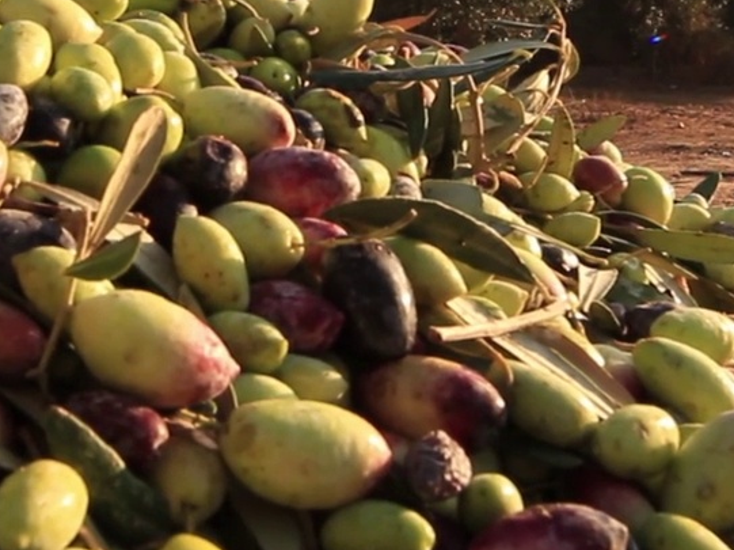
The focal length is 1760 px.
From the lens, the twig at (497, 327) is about 0.294 metres away.
